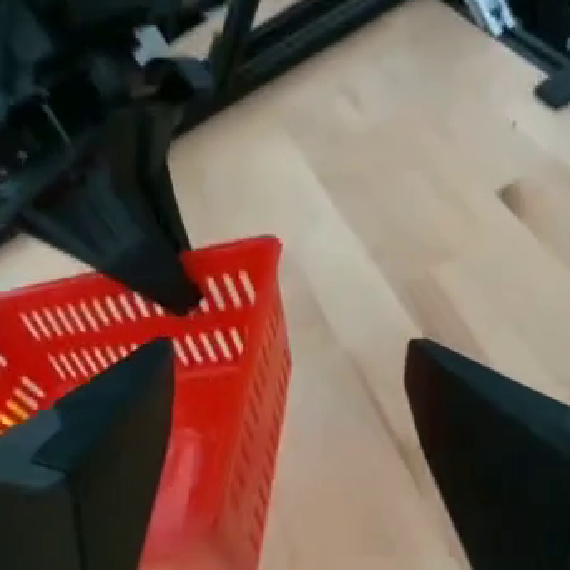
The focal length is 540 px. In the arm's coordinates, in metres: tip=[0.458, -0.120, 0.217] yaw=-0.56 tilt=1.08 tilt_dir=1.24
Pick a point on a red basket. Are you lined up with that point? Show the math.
Red basket: at (60, 328)
Spot straight below the gripper: (436, 567)
Error right in the image ~ -0.130 m
Error up in the image ~ 0.083 m
Image right, in the arm's axes = (cos(yaw), sin(yaw)) = (cos(-0.56), sin(-0.56)) = (0.847, -0.531)
Image up, in the arm's axes = (-sin(yaw), cos(yaw)) = (0.531, 0.847)
Move = error right * image right + error up * image up = -0.130 * (0.847, -0.531) + 0.083 * (0.531, 0.847) = (-0.066, 0.139) m
Target = tip + move = (0.458, -0.120) + (-0.066, 0.139) = (0.392, 0.019) m
Length of the move = sqrt((-0.066)**2 + 0.139**2) = 0.154 m
Lined up (within 0.02 m)? 0.154 >= 0.02, so no
